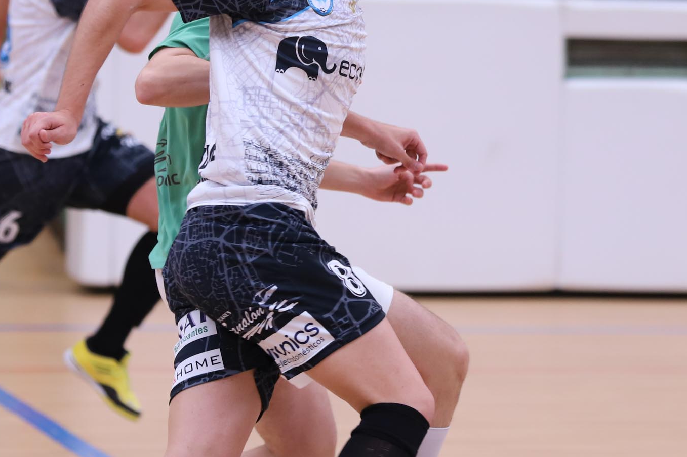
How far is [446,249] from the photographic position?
18.9 meters

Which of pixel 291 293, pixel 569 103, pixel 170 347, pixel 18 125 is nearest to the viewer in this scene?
pixel 291 293

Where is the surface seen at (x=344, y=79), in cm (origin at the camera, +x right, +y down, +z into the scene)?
(0, -27, 667)

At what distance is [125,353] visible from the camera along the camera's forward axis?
11.9 meters

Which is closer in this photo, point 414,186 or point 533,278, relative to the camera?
point 414,186

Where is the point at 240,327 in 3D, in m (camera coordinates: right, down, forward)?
(-0.18, 0.17, 6.57)

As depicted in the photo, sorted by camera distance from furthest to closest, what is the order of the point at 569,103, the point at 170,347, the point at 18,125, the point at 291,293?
the point at 569,103
the point at 170,347
the point at 18,125
the point at 291,293

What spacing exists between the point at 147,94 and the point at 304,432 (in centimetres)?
95

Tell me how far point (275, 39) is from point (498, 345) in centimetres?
978

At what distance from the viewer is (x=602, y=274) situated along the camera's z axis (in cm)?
1912

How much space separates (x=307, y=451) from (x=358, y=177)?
0.57 m

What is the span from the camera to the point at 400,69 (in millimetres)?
18468

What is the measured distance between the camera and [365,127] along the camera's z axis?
714 centimetres

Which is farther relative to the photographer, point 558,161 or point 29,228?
point 558,161

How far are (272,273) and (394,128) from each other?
30.3 inches

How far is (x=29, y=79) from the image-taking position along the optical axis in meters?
11.6

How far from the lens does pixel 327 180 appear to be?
746 centimetres

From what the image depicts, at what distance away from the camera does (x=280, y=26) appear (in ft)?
21.5

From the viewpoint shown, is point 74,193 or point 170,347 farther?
point 170,347

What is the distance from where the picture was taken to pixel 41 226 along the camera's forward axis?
456 inches

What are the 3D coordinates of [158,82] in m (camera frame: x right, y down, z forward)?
(-0.33, -0.26, 6.74)

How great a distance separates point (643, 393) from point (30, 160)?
358cm

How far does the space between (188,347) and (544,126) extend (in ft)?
39.6
